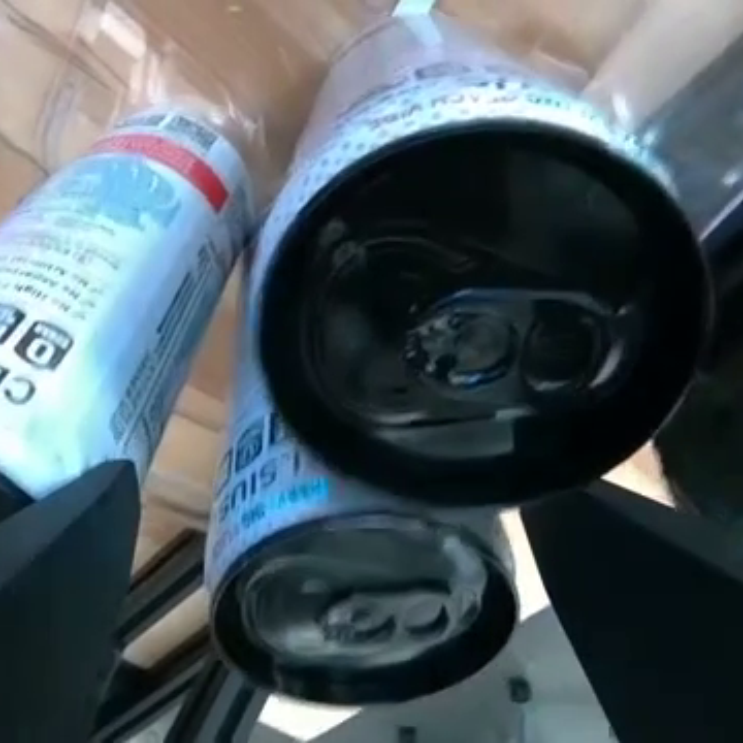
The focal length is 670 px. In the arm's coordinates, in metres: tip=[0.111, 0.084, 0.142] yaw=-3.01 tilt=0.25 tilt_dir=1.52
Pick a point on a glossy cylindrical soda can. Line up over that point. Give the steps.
Glossy cylindrical soda can: pixel (360, 580)
Where the gripper would land: (339, 486)
Gap right in the image ≈ 0.004 m
Gap up in the image ≈ -0.015 m
Image right, in the arm's axes = (cos(yaw), sin(yaw)) = (cos(-3.01), sin(-3.01)) = (-0.991, -0.131)
Image up, in the arm's axes = (-sin(yaw), cos(yaw)) = (0.131, -0.991)
Move = gap right * image right + gap up * image up = 0.004 * (-0.991, -0.131) + (-0.015) * (0.131, -0.991) = (-0.006, 0.014) m
New position = tip + move = (0.111, 0.084) + (-0.006, 0.014) = (0.105, 0.098) m
Length of the move = sqrt((-0.006)^2 + 0.014^2) = 0.015 m
Lined up before moving (within 0.02 m)? 0.015 < 0.02, so yes
